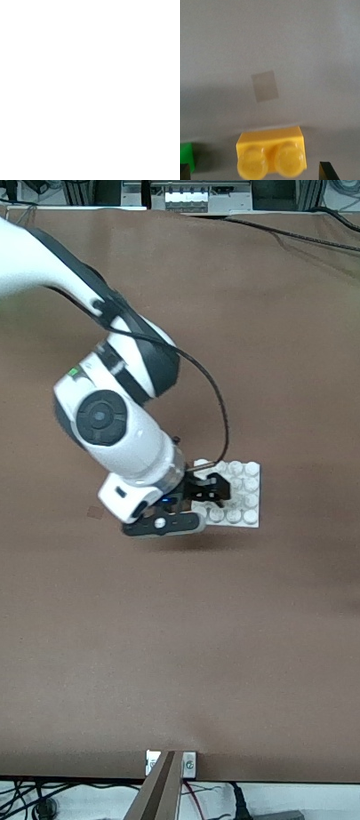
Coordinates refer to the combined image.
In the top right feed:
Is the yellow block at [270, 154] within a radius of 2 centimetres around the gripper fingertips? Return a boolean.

false

